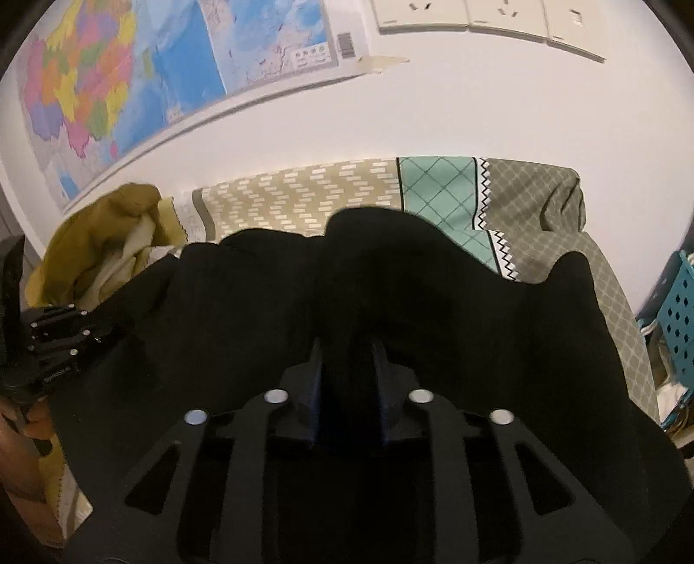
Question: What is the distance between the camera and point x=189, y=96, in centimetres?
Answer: 22.7 cm

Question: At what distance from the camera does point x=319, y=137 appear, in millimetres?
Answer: 264 mm

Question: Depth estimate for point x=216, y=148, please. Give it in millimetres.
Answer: 283 mm

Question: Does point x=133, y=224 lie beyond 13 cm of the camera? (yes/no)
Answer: yes

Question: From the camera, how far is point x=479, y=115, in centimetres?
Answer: 21.1 cm

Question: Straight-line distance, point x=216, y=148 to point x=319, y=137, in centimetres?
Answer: 13.9 cm

